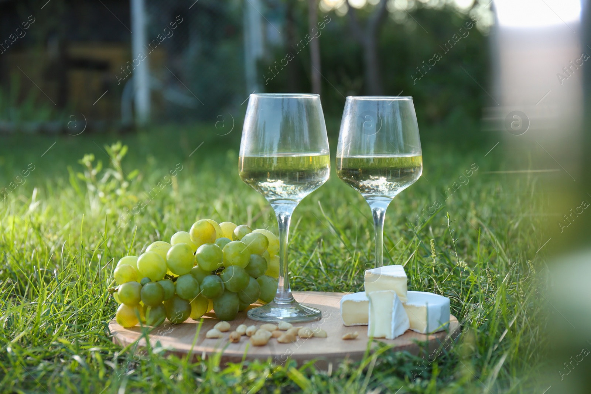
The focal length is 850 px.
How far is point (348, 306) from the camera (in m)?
0.784
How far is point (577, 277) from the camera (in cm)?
50.1
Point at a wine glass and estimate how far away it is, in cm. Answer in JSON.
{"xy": [285, 175], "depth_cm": 78.7}
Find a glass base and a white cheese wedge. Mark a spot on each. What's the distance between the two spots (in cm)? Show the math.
Glass base: pixel (284, 312), depth ≈ 81.2 cm
White cheese wedge: pixel (386, 315), depth ≈ 75.3 cm
Gap across the image ≈ 9.2 cm
Depth gap = 81.2 - 75.3 = 5.9 cm
Straight-line distance = sqrt(gap across the image^2 + depth gap^2) = sqrt(9.2^2 + 5.9^2) = 10.9 cm
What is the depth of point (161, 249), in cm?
81.9
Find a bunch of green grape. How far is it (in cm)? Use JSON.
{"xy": [198, 274], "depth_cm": 81.2}
